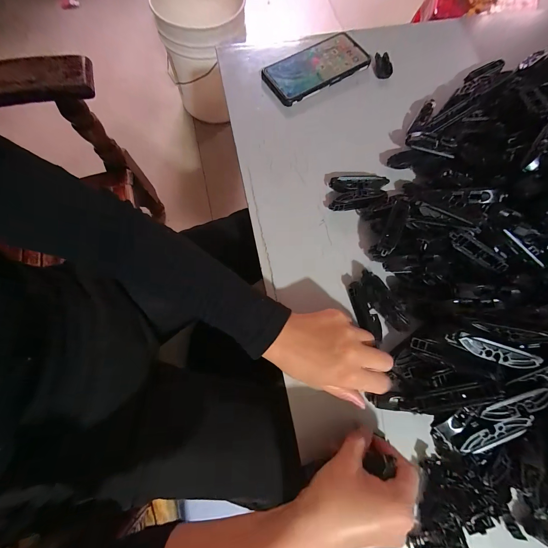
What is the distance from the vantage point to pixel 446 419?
0.258 meters

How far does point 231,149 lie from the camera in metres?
1.016

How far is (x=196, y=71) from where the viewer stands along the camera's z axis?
88.5cm

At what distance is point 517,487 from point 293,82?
1.894 ft

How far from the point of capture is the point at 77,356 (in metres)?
0.280

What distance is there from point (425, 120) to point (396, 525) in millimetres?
475

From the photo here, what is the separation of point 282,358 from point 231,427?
229mm

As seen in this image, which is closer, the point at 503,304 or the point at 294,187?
the point at 503,304

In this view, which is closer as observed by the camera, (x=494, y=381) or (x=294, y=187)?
(x=494, y=381)

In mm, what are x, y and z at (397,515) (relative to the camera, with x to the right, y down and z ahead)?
(95, 185, 198)

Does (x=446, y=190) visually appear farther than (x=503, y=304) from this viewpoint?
Yes

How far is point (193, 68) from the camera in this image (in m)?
0.883

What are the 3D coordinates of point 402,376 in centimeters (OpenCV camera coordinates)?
(14.2, 11.3, 28.5)

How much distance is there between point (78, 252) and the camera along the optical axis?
24.3cm

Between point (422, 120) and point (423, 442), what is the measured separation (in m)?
0.423

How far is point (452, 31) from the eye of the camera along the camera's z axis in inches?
18.86

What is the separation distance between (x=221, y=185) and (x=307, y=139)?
78.7 centimetres

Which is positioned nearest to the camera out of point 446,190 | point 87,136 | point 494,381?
point 494,381

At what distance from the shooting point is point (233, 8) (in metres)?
0.907

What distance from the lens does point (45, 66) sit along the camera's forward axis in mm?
473

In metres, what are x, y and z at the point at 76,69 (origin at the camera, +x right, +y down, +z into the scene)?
(-0.362, -0.375, 0.474)

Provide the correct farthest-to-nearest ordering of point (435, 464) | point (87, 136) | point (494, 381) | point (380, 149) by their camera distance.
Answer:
point (87, 136) > point (380, 149) > point (435, 464) > point (494, 381)

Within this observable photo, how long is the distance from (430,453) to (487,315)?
0.516 feet
